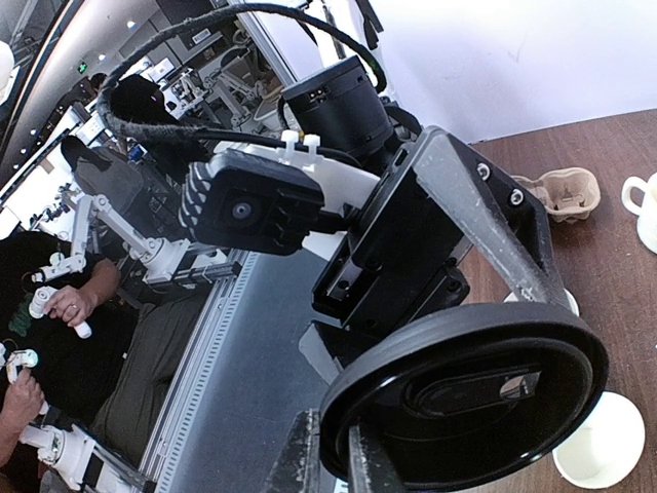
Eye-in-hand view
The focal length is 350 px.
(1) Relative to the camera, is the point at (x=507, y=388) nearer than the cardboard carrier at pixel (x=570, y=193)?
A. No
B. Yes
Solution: B.
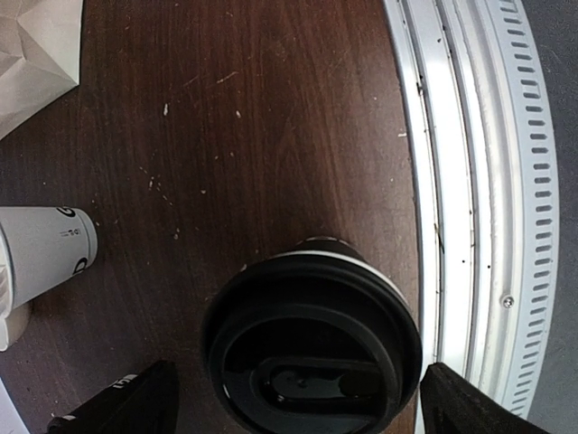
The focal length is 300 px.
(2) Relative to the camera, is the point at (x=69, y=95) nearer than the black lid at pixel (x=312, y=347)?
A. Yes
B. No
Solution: B.
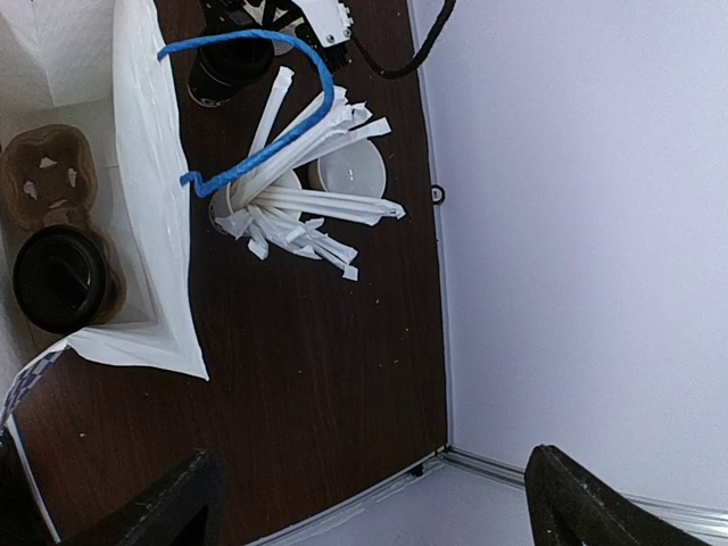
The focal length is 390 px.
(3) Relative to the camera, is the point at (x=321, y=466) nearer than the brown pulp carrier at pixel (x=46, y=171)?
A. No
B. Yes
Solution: A.
